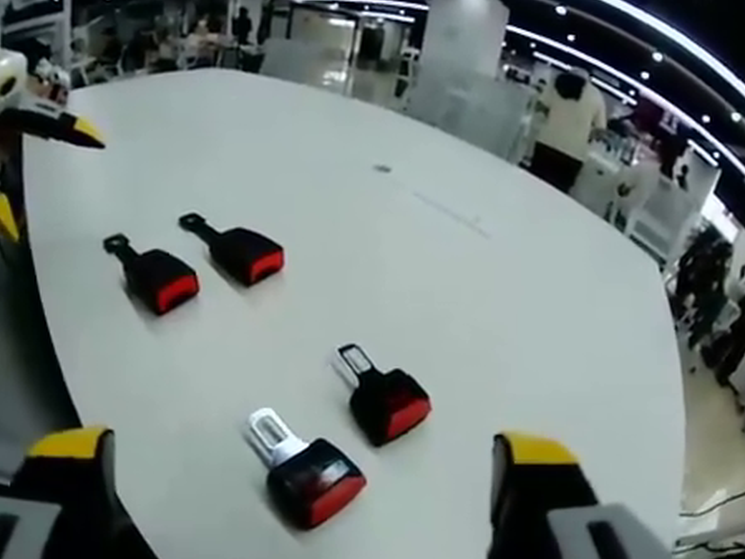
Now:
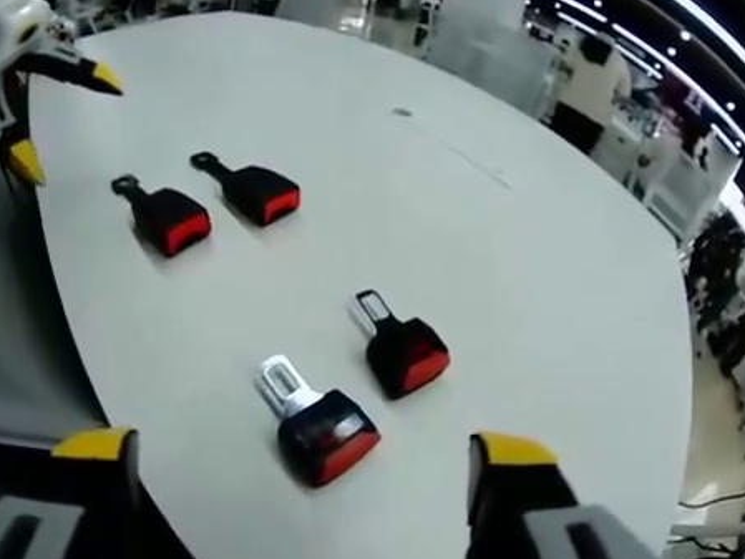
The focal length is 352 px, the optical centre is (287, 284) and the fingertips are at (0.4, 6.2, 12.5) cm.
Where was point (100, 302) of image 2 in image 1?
[94, 358]
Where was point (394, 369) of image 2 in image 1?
[377, 417]
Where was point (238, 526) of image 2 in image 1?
out of view
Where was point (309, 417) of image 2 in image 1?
[296, 464]
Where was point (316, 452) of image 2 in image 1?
[305, 497]
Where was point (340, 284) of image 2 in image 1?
[323, 339]
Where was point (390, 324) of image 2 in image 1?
[372, 375]
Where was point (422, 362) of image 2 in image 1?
[404, 410]
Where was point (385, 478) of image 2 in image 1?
[374, 519]
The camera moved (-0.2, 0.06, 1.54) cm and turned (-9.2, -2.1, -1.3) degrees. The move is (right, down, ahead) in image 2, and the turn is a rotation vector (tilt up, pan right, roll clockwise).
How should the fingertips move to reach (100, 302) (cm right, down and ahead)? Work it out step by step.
Match in image 1: (94, 358)
Lens distortion: too large to triangulate
Depth by eye ≈ 25.8 cm
Right of the camera ≈ -15.3 cm
Down from the camera ≈ 1.5 cm
Offset = (right, down, depth) − fingertips = (-15.3, 1.5, 25.8) − (0.4, 6.2, 12.5) = (-15.7, -4.7, 13.3) cm
If I closed now, would that point be between the fingertips? no
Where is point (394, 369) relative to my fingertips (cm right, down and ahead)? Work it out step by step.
Match in image 1: (377, 417)
Lens distortion: too large to triangulate
Depth by eye ≈ 22.2 cm
Right of the camera ≈ 7.1 cm
Down from the camera ≈ 5.7 cm
Offset = (right, down, depth) − fingertips = (7.1, 5.7, 22.2) − (0.4, 6.2, 12.5) = (6.7, -0.5, 9.7) cm
If I closed now, would that point be between the fingertips? no
